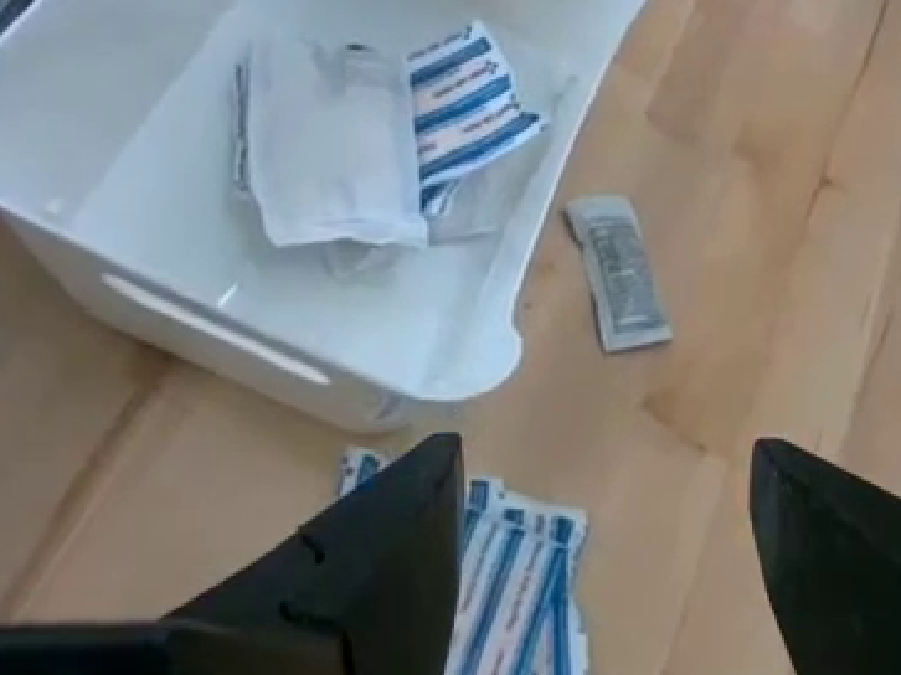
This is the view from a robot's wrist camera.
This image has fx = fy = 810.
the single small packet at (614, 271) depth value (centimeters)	31
